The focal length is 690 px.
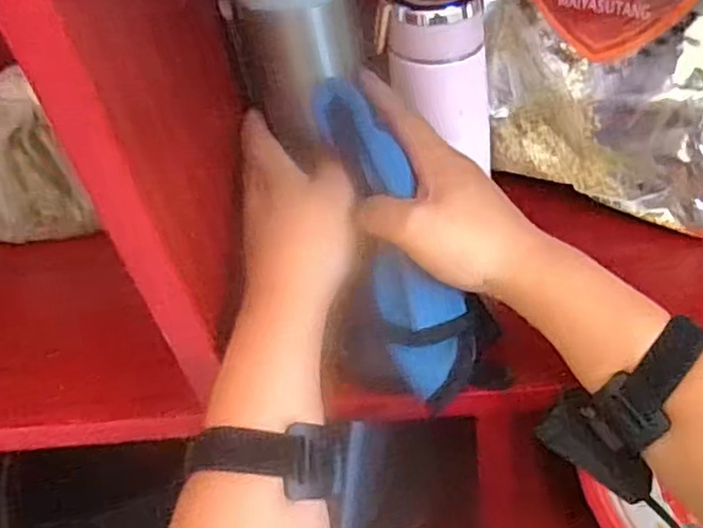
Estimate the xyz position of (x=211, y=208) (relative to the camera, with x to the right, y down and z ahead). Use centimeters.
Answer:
(-7.1, -3.0, 38.9)

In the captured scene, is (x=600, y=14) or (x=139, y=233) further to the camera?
(x=600, y=14)

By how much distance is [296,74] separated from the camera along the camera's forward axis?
42.1 centimetres

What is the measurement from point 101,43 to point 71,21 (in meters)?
0.020

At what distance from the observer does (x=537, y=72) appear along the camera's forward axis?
49.2 cm

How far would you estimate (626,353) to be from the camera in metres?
0.313

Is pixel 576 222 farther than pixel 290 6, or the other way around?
pixel 576 222

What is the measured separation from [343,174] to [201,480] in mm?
173

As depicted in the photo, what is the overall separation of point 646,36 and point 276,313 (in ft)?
0.967

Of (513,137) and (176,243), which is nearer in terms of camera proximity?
(176,243)

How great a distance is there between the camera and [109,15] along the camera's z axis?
30.1 cm

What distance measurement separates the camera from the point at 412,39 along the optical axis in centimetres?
41.3

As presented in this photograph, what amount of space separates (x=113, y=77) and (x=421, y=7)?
0.614 feet

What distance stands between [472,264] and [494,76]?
21.4cm

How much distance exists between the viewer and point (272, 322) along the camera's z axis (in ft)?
1.195

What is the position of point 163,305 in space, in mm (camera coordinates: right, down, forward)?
(-88, 20, 359)

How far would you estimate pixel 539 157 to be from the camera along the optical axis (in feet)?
1.598

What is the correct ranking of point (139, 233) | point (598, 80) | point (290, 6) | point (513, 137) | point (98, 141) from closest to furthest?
1. point (98, 141)
2. point (139, 233)
3. point (290, 6)
4. point (598, 80)
5. point (513, 137)

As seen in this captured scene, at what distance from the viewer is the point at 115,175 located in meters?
0.310

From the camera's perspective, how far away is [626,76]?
439mm

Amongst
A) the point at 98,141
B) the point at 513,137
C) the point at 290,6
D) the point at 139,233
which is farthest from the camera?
the point at 513,137

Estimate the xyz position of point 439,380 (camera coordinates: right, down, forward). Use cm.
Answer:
(4.9, 6.3, 37.1)

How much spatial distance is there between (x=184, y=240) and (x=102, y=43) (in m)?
0.098
